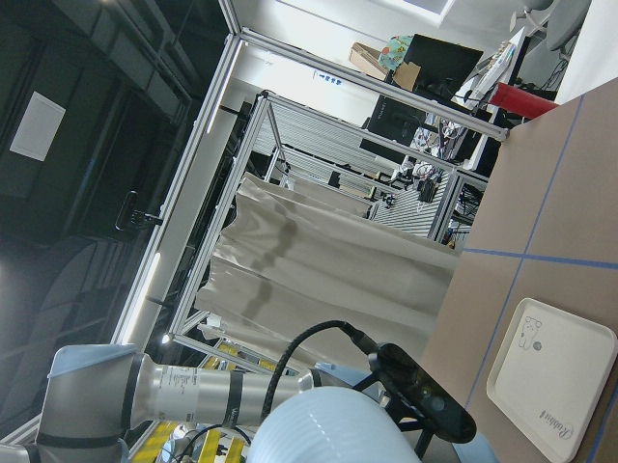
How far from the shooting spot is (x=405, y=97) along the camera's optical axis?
1.40m

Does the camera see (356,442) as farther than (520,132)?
No

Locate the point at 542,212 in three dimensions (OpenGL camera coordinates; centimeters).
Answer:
(52.5, 3.9, -101.0)

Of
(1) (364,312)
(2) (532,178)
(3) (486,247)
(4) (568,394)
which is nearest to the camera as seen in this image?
(4) (568,394)

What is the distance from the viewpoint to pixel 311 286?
1979mm

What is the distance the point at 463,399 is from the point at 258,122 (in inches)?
58.13

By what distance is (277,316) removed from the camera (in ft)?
6.63

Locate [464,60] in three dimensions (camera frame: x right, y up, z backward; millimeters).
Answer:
(711, 782, -2052)

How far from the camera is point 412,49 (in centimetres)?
209.0

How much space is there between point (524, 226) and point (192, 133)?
3.206ft

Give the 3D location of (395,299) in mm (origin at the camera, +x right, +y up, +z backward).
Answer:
(380, -310, -1992)

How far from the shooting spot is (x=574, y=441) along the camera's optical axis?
64.7 cm

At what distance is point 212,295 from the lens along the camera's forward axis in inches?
79.49

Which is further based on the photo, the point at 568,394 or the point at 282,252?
the point at 282,252

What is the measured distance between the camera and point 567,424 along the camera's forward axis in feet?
2.22

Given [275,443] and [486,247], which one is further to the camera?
[486,247]

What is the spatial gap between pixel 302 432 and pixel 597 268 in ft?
2.27

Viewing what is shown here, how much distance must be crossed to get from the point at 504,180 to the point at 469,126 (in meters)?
0.22

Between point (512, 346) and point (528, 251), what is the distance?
8.96 inches

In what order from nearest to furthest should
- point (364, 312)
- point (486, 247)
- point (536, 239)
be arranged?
point (536, 239), point (486, 247), point (364, 312)

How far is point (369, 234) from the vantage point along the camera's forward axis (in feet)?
6.48

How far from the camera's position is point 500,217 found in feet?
4.03

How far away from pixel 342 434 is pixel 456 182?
74.45 inches
